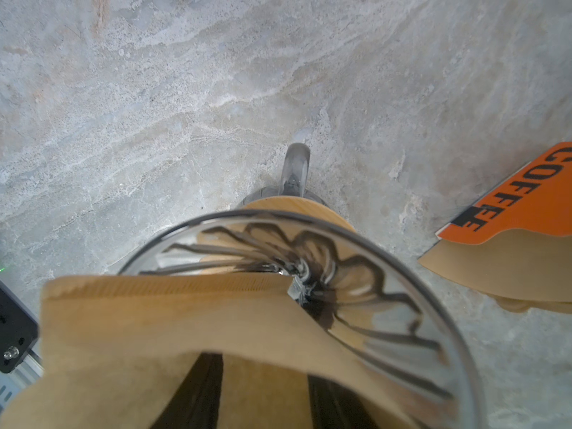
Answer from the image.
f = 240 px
What's the z-distance of the spot at column 533, row 209 from the camera? In cm, please. -> 17.8 cm
distance from camera to the spot at column 310, row 180? In cm, please. -> 23.0 cm
farther from camera: the spot at column 30, row 298 than the spot at column 500, row 142? -> yep
Looking at this photo, what's the depth of the spot at column 535, row 154? In cm, please. -> 22.1 cm
